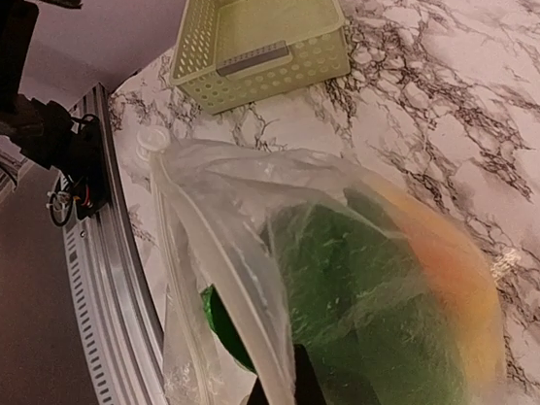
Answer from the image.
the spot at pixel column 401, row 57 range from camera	35.6 centimeters
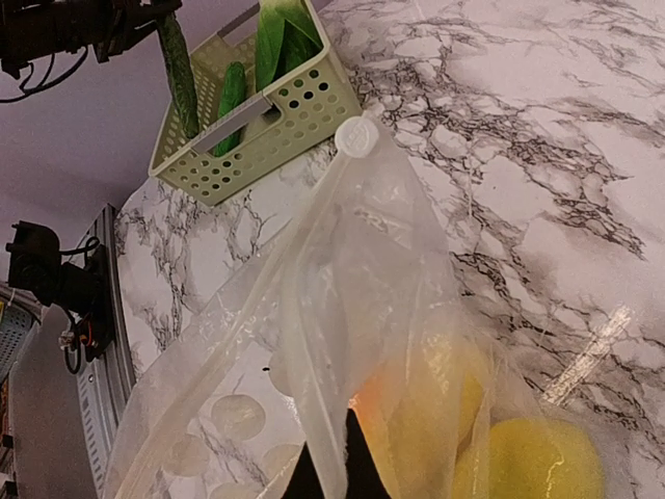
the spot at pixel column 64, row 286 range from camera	38.3 centimeters
